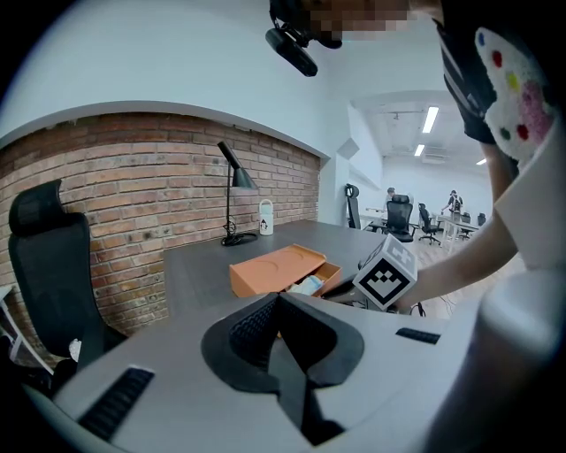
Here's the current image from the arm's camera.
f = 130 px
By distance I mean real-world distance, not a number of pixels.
<question>If I drew a straight line from point (206, 165) to point (343, 203), how long would it be?</question>
<answer>1508 millimetres</answer>
<question>Point (343, 203) further away than point (394, 250)? Write 1 for yes and 0 for no.</question>
<answer>1</answer>
<question>Tell me how much more distant point (329, 227) is than point (317, 264).</question>
<answer>685 millimetres</answer>
<question>Which has more distance from the camera: point (393, 254) or point (324, 127)?</question>
<answer>point (324, 127)</answer>
<question>Depth estimate for point (206, 165), please.</question>
<answer>640 millimetres</answer>
<question>Judging from the image, how far is point (329, 227) from point (393, 254)?</question>
<answer>931 millimetres</answer>
